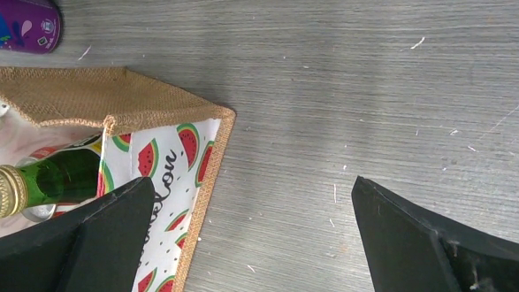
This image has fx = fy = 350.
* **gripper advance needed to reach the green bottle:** 4.3 cm
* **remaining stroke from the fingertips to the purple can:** 23.6 cm
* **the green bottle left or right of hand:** Left
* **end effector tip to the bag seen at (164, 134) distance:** 11.8 cm
